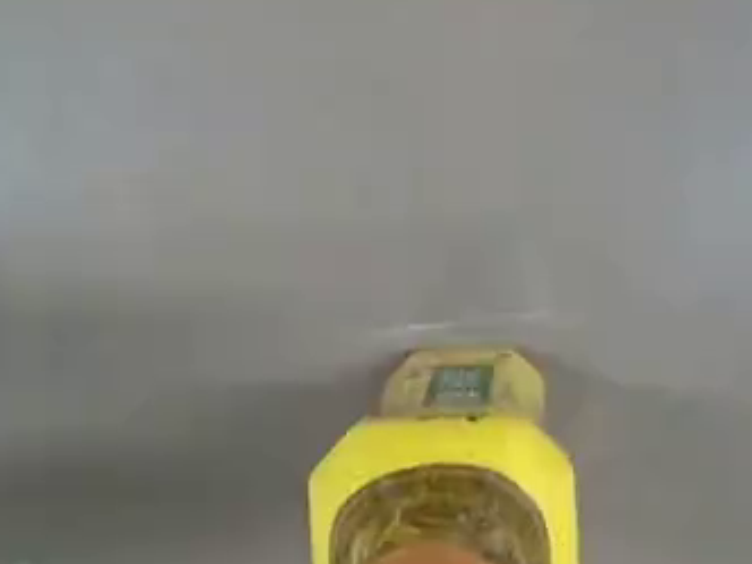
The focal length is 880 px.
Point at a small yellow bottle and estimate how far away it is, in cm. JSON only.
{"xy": [442, 503], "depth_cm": 17.6}
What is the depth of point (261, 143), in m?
0.347
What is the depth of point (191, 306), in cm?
35.2
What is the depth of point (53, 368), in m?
0.354
